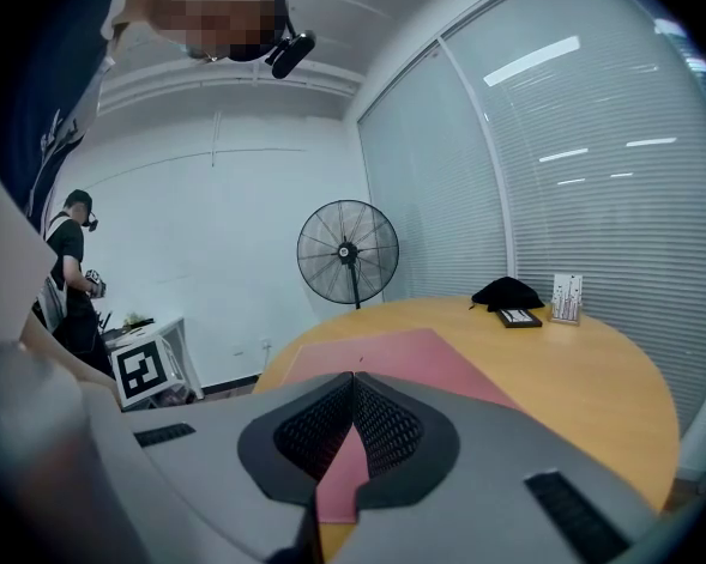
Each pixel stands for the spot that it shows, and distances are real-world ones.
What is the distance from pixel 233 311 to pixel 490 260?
70.34 inches

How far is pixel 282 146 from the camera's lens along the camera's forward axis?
1.414 m

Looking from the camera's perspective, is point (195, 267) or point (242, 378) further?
point (242, 378)

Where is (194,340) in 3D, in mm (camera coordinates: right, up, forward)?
(-1299, -477, 1181)

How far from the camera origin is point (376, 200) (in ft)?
4.809

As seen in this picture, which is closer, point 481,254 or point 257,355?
point 481,254

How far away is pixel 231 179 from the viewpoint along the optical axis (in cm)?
125.9

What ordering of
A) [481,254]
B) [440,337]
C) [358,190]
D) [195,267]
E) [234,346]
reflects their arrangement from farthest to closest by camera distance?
[358,190] → [234,346] → [195,267] → [481,254] → [440,337]

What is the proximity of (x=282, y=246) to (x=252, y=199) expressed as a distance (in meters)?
0.481

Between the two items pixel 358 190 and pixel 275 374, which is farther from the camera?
pixel 358 190

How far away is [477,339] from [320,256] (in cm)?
112.0

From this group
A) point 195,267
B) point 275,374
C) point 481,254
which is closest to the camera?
point 275,374

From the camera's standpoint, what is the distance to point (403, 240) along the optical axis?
1.294 metres

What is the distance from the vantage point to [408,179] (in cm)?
112.7

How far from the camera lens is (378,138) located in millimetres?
1272

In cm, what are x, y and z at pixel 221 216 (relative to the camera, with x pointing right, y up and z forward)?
(-107.3, 53.5, 124.9)

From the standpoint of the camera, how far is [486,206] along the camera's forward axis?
73.2cm

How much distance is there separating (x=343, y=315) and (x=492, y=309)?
0.583 metres

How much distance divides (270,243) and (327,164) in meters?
0.953

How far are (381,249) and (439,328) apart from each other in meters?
0.882

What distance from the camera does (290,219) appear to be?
1.485m

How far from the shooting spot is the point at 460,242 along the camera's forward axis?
0.902 metres

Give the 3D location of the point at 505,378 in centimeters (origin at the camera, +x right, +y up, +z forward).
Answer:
(26.6, -17.2, 23.7)
